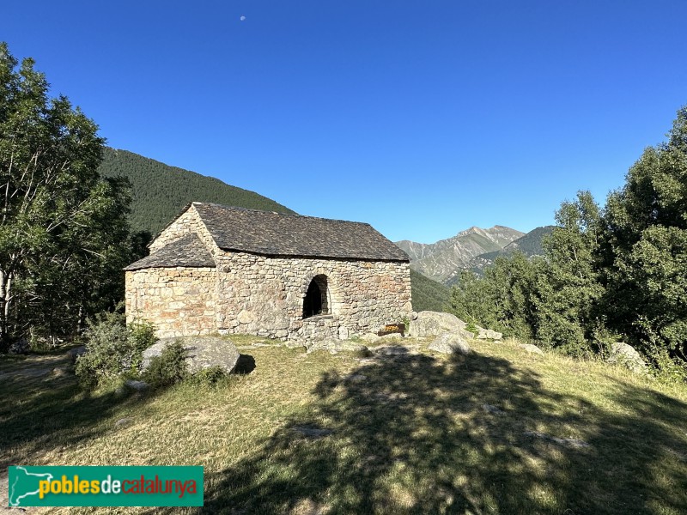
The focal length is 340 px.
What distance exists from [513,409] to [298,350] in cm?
793

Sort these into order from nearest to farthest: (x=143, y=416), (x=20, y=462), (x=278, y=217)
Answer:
(x=20, y=462)
(x=143, y=416)
(x=278, y=217)

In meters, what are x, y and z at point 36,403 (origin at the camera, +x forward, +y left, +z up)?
(8.48, 7.60, -3.63)

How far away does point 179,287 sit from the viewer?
14602mm

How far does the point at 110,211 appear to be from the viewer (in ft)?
66.5

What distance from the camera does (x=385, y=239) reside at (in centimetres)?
2494

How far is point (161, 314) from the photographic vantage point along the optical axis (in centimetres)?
1434

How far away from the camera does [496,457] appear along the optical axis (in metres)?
5.35

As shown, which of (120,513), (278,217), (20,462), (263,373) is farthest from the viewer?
(278,217)

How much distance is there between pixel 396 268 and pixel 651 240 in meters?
13.1

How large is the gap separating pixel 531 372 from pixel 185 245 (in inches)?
586

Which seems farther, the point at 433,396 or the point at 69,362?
the point at 69,362

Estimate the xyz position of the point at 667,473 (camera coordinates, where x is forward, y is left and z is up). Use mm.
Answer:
(4789, -4536, -3022)

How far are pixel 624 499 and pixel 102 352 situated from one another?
11537 millimetres

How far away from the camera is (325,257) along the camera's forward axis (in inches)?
747

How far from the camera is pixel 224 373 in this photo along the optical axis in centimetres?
930

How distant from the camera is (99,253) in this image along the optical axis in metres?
18.3

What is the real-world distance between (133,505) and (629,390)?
443 inches

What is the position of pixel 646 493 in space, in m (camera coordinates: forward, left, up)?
(4.38, -3.87, -3.02)

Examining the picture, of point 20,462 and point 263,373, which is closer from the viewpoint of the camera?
point 20,462

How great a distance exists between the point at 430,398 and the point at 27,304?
2269 centimetres

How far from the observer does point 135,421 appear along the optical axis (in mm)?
7223

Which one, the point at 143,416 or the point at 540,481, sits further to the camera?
the point at 143,416
